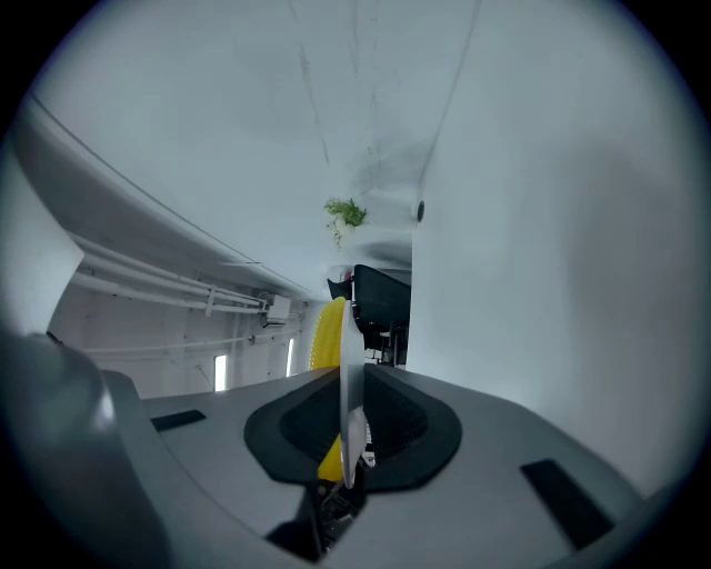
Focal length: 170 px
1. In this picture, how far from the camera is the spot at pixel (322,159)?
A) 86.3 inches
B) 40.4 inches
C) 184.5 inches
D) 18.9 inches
D) 18.9 inches
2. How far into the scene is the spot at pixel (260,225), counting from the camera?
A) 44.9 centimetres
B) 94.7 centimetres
B) 94.7 centimetres
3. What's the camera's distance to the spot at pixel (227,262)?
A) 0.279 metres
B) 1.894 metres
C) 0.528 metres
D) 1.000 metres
B) 1.894 metres
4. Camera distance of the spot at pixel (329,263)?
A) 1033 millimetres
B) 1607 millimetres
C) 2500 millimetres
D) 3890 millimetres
B) 1607 millimetres
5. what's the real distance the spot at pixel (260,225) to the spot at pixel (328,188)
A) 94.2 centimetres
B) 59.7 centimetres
B) 59.7 centimetres
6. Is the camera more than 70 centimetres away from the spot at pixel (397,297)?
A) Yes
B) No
A) Yes
